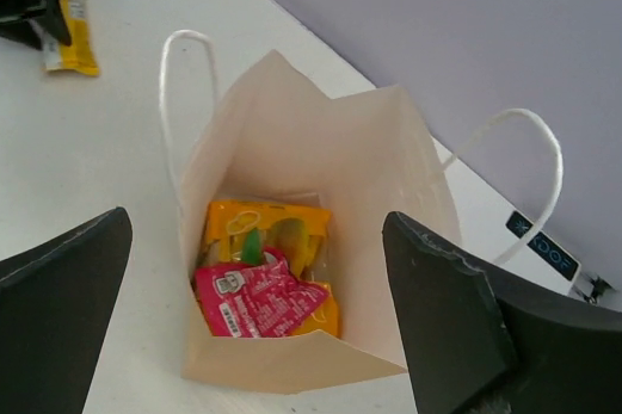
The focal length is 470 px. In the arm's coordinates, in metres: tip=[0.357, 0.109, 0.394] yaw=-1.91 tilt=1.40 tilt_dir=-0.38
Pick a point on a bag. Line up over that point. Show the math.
Bag: at (356, 156)
Going straight down, the gripper lands at: (186, 360)
Gap right in the picture ~ 0.119 m
Gap up in the picture ~ 0.149 m
Picture right, in the arm's axes = (cos(yaw), sin(yaw)) = (cos(-1.91), sin(-1.91)) = (-0.333, -0.943)
Picture up, in the arm's axes = (-sin(yaw), cos(yaw)) = (0.943, -0.333)
Move = gap right * picture right + gap up * picture up = 0.119 * (-0.333, -0.943) + 0.149 * (0.943, -0.333) = (0.101, -0.162) m
Goal = tip + move = (0.357, 0.109) + (0.101, -0.162) = (0.458, -0.053) m
Length of the move = sqrt(0.101**2 + (-0.162)**2) = 0.191 m
Lined up already (within 0.02 m)? 0.191 >= 0.02, so no
